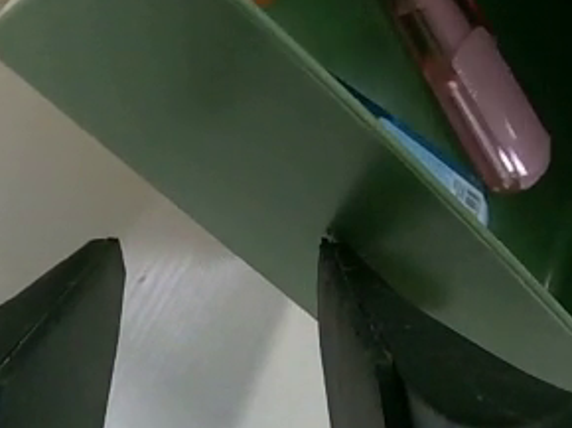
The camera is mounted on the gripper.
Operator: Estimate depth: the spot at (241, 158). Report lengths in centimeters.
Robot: 13.8
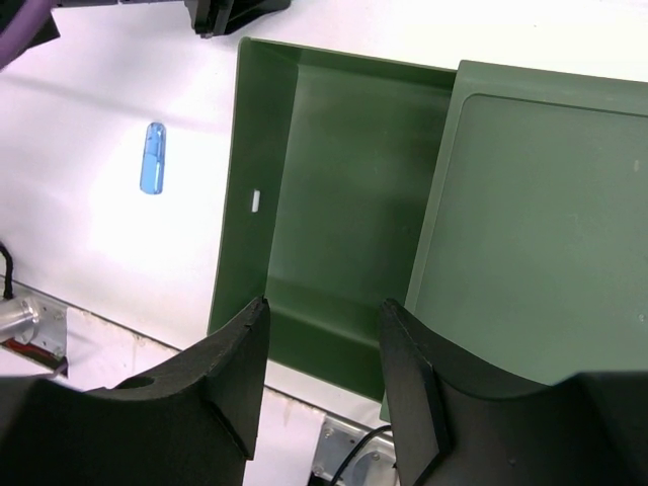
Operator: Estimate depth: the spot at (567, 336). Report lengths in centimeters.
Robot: 18.3
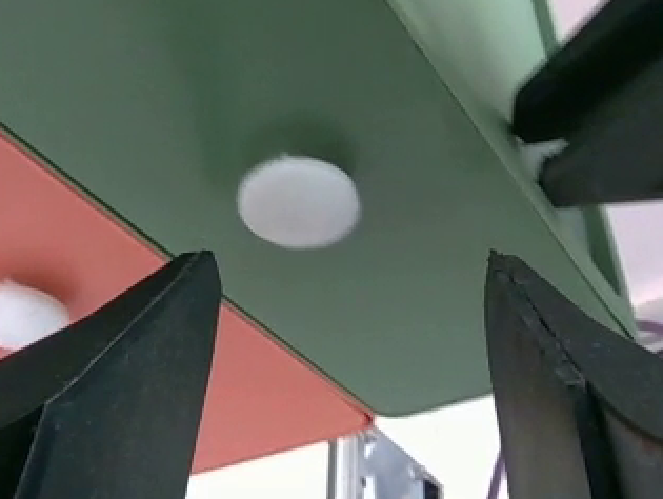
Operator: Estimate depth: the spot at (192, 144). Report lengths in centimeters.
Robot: 14.2
